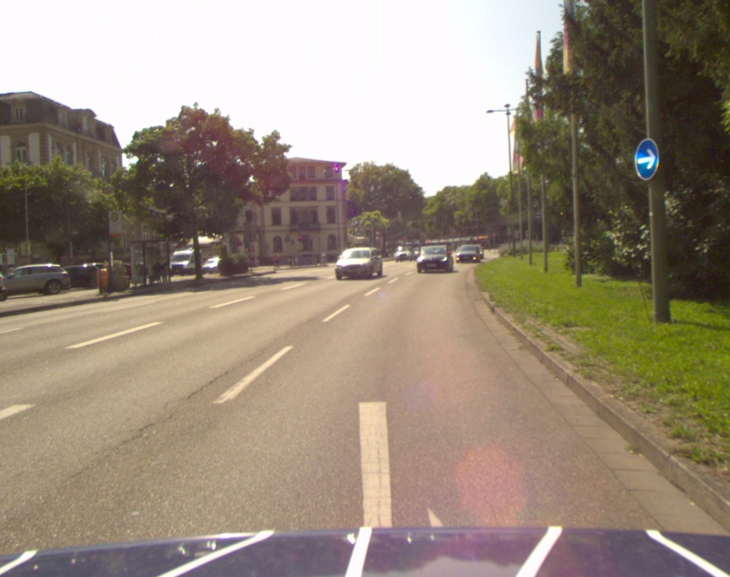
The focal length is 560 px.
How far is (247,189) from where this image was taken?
3431 cm

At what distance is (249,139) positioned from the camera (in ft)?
105

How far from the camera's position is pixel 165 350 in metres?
9.52

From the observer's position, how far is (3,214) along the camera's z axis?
43699 mm

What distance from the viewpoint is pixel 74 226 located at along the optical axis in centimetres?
4585

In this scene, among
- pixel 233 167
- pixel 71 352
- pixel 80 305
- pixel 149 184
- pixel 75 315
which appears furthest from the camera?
pixel 149 184

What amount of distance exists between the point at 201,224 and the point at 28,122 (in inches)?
1415

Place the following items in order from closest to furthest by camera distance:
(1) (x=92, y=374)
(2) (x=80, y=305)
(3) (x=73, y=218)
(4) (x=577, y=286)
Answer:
(1) (x=92, y=374) → (4) (x=577, y=286) → (2) (x=80, y=305) → (3) (x=73, y=218)

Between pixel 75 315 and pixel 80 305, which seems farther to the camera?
pixel 80 305

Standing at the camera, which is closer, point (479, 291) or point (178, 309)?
point (178, 309)

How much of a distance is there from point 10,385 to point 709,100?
12924 millimetres

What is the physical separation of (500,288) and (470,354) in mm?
8576

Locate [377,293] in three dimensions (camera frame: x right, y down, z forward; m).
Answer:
(0.42, 0.12, 19.09)

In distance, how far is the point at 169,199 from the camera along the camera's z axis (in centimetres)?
3057

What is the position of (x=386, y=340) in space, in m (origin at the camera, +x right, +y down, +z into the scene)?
(0.37, 0.86, 9.72)

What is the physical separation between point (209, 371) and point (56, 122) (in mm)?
58857

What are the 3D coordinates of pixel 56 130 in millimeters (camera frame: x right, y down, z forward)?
(-31109, -16067, 55567)

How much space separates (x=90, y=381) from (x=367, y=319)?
623cm

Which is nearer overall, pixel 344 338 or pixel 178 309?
pixel 344 338

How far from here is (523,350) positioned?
27.1 feet

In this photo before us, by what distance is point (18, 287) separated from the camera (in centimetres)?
2876

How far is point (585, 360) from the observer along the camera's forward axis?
22.6 ft

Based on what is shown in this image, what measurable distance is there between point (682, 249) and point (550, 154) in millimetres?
11237
